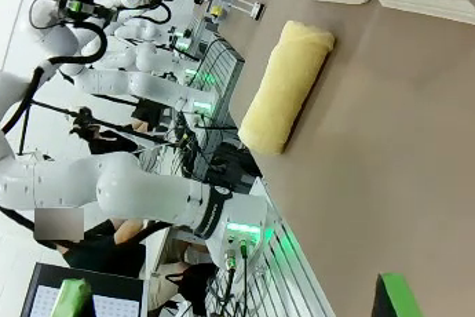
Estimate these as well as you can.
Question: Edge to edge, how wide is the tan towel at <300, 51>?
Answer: approximately 0.070 metres

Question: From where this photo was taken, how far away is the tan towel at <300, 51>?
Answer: approximately 0.726 metres

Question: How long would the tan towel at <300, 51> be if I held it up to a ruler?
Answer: approximately 0.211 metres

